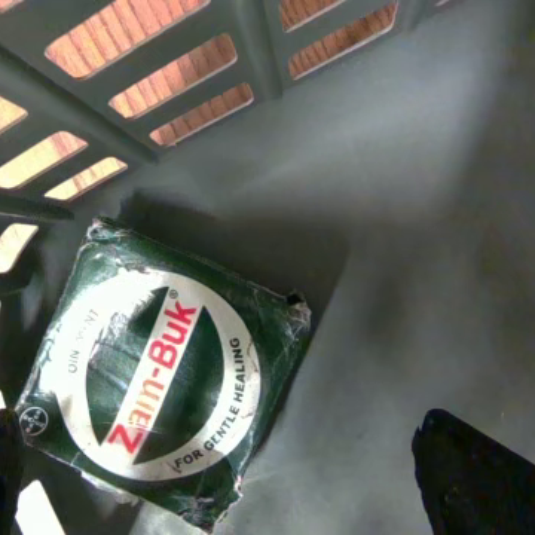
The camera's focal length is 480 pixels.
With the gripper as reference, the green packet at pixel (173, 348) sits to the left.
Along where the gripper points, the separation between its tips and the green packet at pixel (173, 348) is 36 mm.
